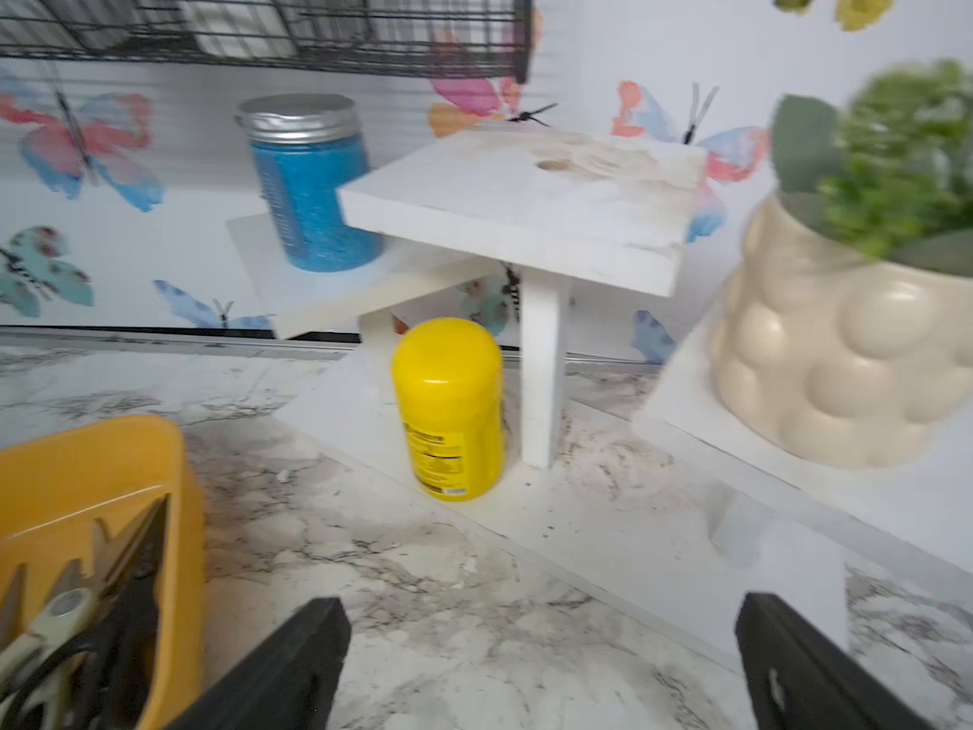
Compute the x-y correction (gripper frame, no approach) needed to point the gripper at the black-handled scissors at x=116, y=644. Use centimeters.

Go 23.1 cm left and 14.1 cm down.

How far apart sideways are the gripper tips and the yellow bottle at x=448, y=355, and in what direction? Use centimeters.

I'd say 5.2 cm left.

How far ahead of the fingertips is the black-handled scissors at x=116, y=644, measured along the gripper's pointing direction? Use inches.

Looks like 3.4 in.

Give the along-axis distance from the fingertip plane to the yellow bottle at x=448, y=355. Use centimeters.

18.1 cm forward.

